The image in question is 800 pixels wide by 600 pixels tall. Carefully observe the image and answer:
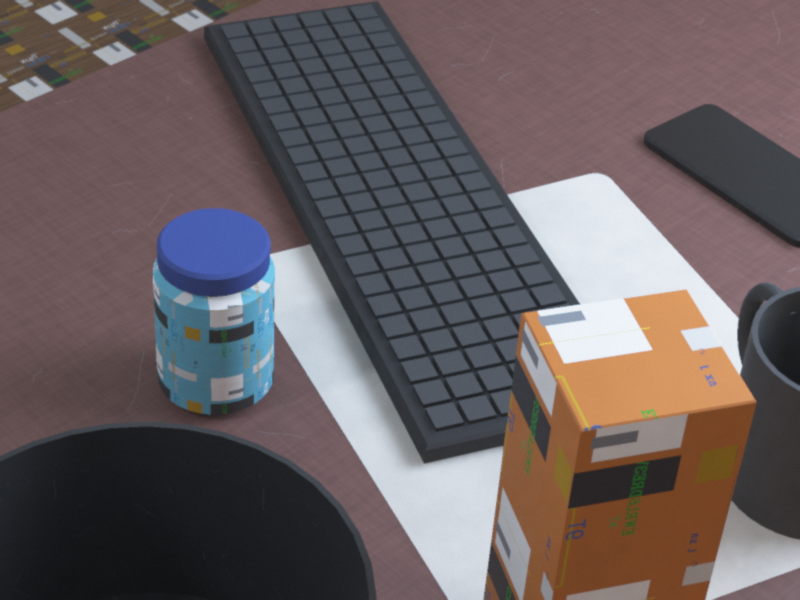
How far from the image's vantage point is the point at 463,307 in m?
1.017

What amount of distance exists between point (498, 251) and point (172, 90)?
0.279m

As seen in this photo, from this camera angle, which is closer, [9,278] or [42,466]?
[42,466]

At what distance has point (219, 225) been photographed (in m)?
0.928

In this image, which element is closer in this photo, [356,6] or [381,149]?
[381,149]

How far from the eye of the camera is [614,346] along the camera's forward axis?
70.6 cm

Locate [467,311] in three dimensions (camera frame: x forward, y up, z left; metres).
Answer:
(1.015, -0.007, -0.039)

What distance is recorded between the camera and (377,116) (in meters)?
1.158

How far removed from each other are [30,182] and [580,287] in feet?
1.151

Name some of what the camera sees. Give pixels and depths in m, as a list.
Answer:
- jar (214, 311): 0.908 m

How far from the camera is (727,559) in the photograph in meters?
0.905

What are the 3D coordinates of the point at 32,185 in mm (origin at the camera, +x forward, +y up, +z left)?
(1110, 72, 231)

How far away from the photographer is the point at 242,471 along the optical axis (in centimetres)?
79.9

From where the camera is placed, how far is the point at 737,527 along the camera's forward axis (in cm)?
92.2

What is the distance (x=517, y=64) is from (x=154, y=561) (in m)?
0.533

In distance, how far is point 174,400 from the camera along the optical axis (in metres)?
0.959

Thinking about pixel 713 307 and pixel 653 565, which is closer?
pixel 653 565

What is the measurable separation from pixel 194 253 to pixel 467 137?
0.971 ft
